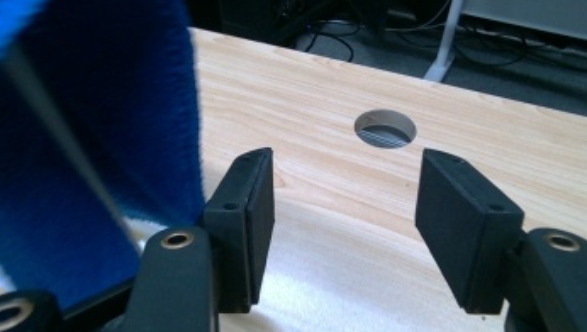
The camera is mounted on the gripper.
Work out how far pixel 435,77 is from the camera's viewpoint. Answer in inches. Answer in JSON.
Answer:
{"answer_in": 55.3}
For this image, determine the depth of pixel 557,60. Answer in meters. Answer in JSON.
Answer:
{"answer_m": 1.510}
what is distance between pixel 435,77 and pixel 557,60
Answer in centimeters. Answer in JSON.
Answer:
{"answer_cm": 60.3}
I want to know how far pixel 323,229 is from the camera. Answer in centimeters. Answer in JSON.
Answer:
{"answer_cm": 22.9}
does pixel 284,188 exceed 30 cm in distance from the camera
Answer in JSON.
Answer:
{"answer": false}
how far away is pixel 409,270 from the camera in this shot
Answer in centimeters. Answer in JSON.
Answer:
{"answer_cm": 20.6}
